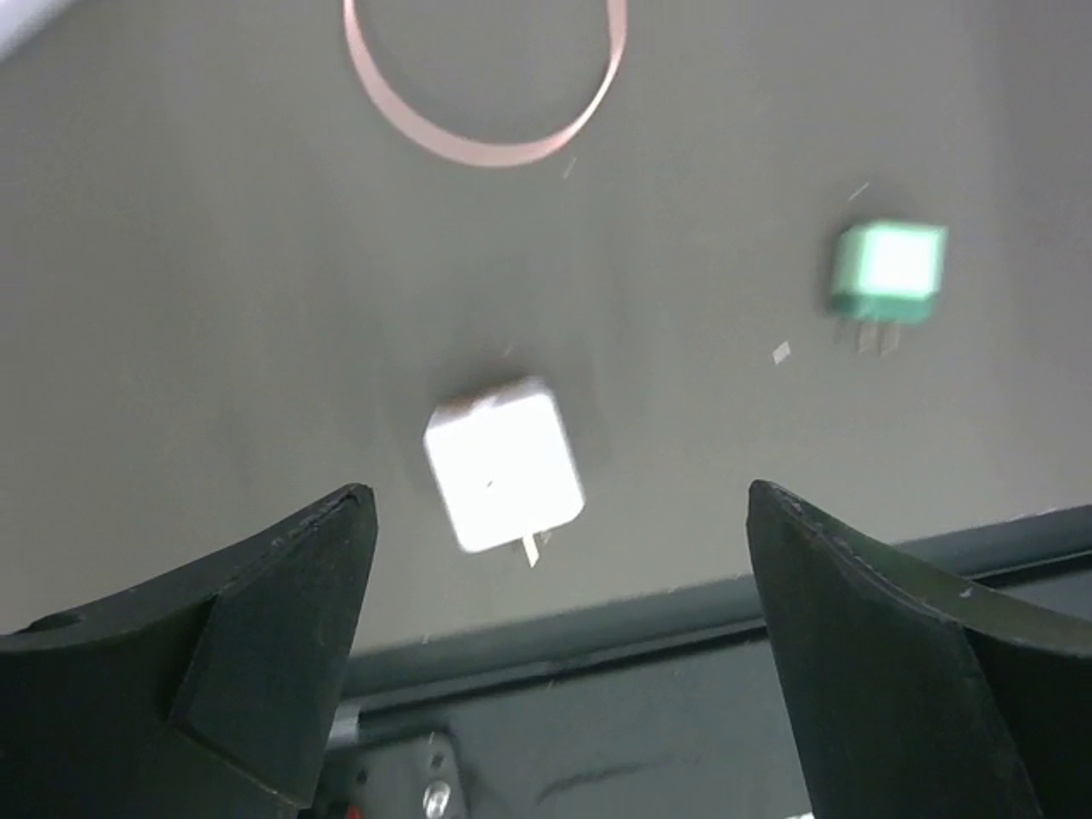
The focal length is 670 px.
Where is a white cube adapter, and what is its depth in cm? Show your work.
Location: (495, 444)
Opposite edges: (445, 498), (571, 458)
Apparent span = √((571 − 445)² + (498 − 458)²) = 132 px
True span ≈ 5.7 cm
Distance from the camera = focal length × true span ÷ apparent span = 670 × 5.7 ÷ 132 = 28.9 cm
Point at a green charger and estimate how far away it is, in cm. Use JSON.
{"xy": [889, 265], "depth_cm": 31.9}
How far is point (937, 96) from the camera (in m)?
0.333
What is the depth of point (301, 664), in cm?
10.7
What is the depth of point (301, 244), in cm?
31.4
